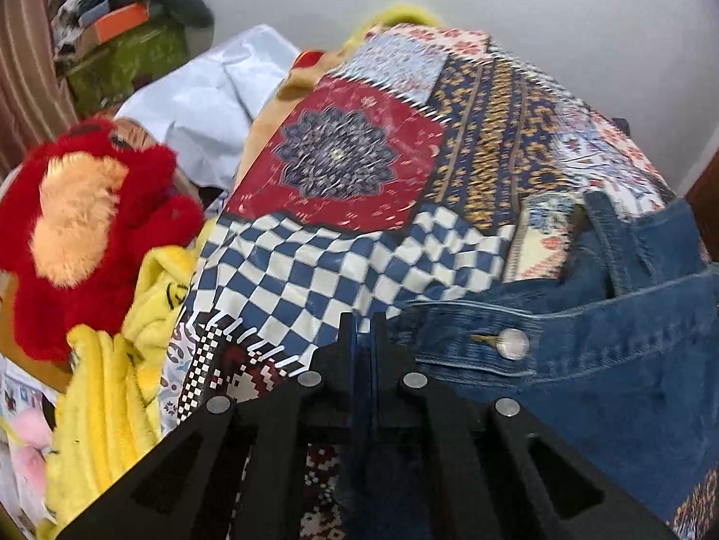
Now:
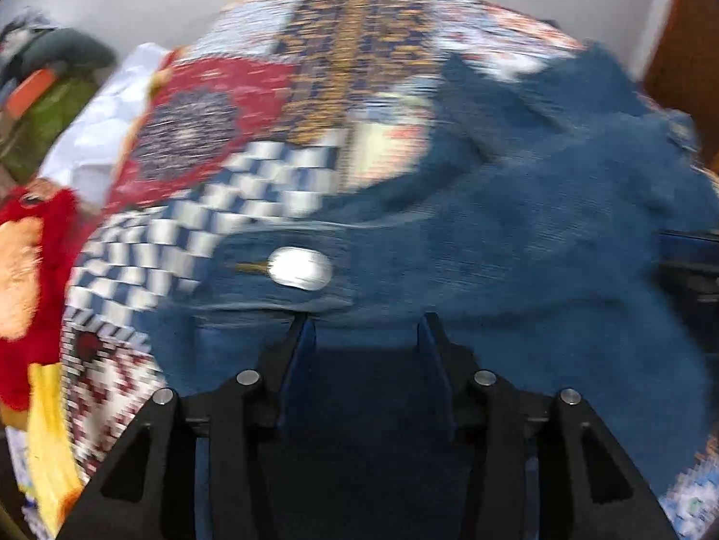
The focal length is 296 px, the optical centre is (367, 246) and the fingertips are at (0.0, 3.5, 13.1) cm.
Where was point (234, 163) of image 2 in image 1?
[424, 222]
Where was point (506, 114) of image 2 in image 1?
[626, 254]
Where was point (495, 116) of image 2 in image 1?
[620, 255]
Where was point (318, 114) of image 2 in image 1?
[478, 194]
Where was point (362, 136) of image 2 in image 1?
[528, 239]
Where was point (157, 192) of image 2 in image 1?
[305, 206]
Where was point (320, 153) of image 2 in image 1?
[497, 243]
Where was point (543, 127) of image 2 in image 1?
[641, 269]
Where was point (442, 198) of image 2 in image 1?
[589, 309]
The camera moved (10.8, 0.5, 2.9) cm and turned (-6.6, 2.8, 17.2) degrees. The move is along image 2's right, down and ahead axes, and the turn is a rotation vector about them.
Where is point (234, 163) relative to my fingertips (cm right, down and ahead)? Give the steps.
Match in image 1: (424, 222)
Lens distortion: too large to triangulate
Estimated depth ≈ 17.7 cm
Right of the camera ≈ -8.8 cm
Down from the camera ≈ -5.5 cm
Offset = (right, down, depth) − fingertips = (-8.8, -5.5, 17.7) − (0.0, 3.5, 13.1) = (-8.8, -9.0, 4.6) cm
Between the fingers? no
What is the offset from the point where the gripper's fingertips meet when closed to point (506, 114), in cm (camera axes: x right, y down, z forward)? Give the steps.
Match in image 1: (626, 254)
Lens distortion: too large to triangulate
Estimated depth ≈ 13.9 cm
Right of the camera ≈ 7.7 cm
Down from the camera ≈ -7.3 cm
Offset = (right, down, depth) − fingertips = (7.7, -7.3, 13.9) − (0.0, 3.5, 13.1) = (7.7, -10.8, 0.8) cm
Between the fingers? no
